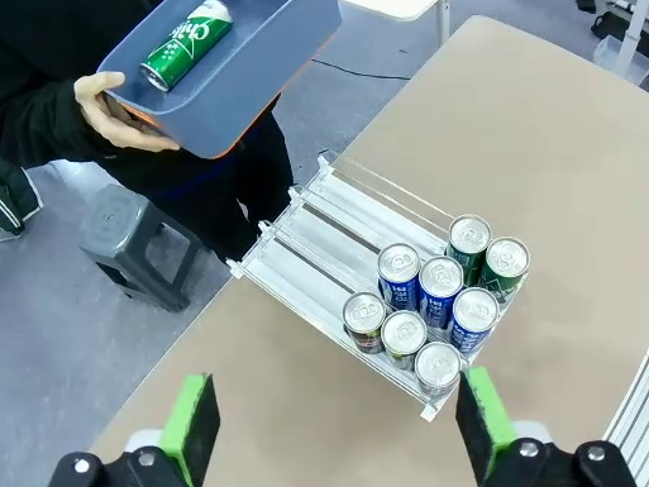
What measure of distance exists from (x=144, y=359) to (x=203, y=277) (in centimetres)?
40.5

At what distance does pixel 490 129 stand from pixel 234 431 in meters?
0.645

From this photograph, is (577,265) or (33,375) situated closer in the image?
(577,265)

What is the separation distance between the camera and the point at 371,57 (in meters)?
2.171

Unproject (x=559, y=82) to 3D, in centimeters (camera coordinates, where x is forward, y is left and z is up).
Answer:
(76.5, -45.6, 31.2)

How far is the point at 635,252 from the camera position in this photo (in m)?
0.601

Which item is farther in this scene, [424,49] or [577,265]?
[424,49]

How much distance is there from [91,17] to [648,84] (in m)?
2.330

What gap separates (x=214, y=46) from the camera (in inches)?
21.59

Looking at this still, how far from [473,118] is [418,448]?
557mm

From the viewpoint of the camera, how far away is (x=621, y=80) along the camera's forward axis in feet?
2.439

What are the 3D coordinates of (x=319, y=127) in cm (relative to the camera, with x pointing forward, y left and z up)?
(202.9, 2.4, 53.0)

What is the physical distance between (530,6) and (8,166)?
2.877m

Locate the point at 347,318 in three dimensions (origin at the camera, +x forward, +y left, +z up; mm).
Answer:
(526, -26, -87)

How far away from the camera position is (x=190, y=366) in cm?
66.3

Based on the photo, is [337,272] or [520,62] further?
[520,62]

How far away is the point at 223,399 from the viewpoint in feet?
2.075

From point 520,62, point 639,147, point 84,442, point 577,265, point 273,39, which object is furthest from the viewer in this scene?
point 84,442

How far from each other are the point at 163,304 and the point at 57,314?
630mm

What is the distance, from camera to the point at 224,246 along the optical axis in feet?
3.580

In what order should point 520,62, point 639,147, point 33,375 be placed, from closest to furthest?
point 639,147 < point 520,62 < point 33,375

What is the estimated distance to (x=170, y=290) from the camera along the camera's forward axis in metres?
1.616

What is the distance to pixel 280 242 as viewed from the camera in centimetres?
72.4
